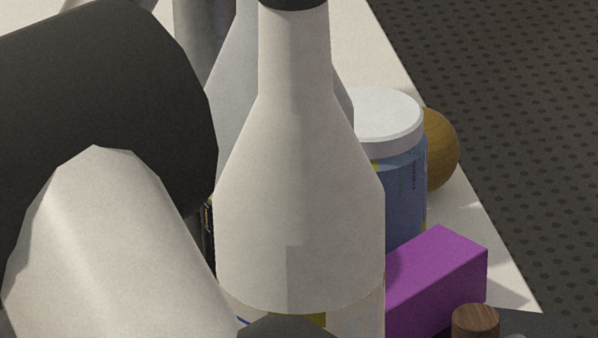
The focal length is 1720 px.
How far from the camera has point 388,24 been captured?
3299 millimetres

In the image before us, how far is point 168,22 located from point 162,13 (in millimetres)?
18

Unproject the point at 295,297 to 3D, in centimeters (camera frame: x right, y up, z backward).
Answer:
(-0.1, -5.5, -73.6)

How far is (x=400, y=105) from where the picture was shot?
3.289 feet

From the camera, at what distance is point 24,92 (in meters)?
0.582

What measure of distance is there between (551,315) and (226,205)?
12.30 inches

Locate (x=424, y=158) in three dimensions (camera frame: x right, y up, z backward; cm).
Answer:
(7.3, 0.6, -100.0)

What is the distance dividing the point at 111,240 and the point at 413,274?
0.417 metres

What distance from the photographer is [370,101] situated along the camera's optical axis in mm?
1008

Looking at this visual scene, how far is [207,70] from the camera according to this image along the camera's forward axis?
3.555 feet

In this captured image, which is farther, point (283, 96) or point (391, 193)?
point (391, 193)

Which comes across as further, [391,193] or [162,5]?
[162,5]

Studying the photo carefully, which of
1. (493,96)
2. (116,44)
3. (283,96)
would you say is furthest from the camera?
(493,96)

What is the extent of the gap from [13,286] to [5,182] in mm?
35

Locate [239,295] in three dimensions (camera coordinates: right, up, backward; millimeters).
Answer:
(-26, -55, -749)

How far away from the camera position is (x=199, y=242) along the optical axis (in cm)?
91.8

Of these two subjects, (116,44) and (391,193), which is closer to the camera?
(116,44)

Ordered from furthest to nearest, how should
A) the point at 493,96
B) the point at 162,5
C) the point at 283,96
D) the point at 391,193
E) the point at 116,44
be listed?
the point at 493,96
the point at 162,5
the point at 391,193
the point at 283,96
the point at 116,44

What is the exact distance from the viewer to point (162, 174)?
607mm

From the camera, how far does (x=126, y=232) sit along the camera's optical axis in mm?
564

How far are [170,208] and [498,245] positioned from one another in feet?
1.603

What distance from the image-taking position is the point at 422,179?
39.51 inches

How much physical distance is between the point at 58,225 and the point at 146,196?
1.30 inches
